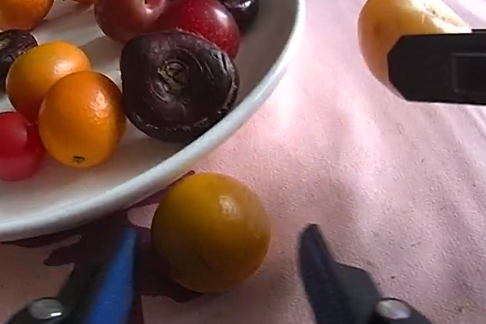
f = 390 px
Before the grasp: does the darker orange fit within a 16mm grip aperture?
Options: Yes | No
No

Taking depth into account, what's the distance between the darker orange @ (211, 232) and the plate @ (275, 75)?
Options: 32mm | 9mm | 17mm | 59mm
59mm

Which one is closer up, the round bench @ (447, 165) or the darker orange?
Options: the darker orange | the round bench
the darker orange

